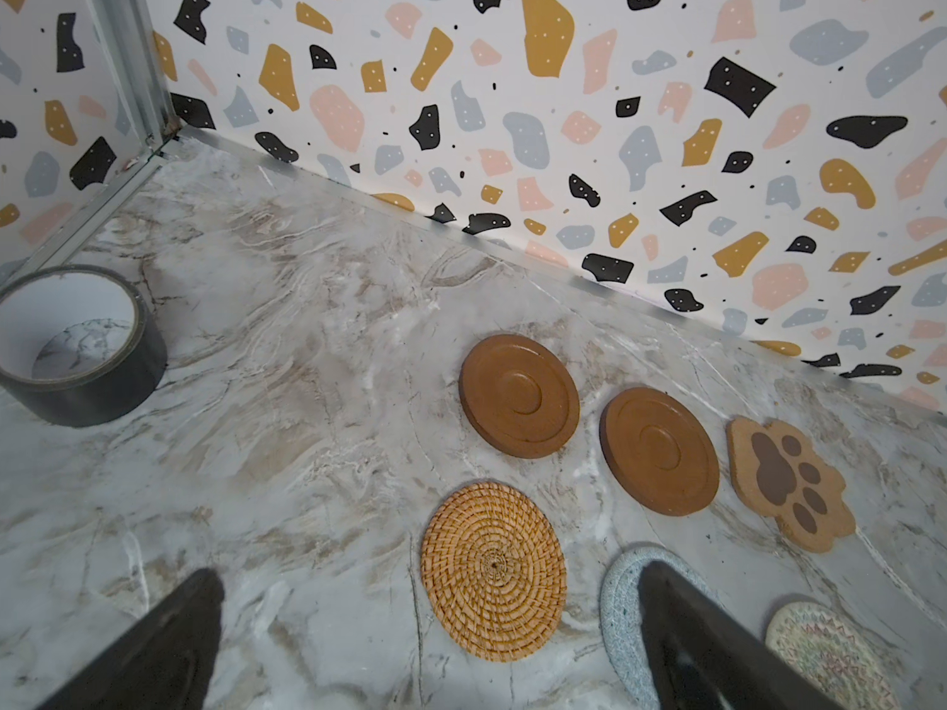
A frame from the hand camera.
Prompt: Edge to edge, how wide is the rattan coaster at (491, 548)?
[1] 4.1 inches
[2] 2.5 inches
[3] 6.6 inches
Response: [1]

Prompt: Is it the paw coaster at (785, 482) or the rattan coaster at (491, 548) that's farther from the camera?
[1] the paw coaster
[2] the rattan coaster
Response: [1]

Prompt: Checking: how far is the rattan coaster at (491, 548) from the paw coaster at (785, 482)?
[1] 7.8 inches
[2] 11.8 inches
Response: [2]

